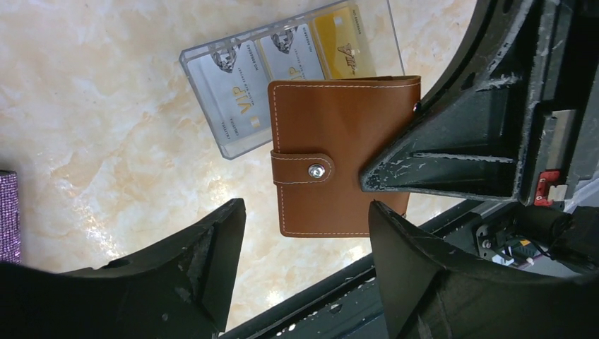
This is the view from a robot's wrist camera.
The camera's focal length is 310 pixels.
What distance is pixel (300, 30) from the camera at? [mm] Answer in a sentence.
Pixel (300, 30) is at a depth of 313 mm.
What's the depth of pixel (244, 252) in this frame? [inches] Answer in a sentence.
The distance between the lens and pixel (244, 252) is 14.0 in.
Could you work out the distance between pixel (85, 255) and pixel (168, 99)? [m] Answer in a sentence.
The 3D distance between pixel (85, 255) and pixel (168, 99) comes to 0.175 m.
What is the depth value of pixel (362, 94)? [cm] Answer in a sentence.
Pixel (362, 94) is at a depth of 15.8 cm.
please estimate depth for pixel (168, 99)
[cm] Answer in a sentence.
The estimated depth of pixel (168, 99) from the camera is 29.5 cm.
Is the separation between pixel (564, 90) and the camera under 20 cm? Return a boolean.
true
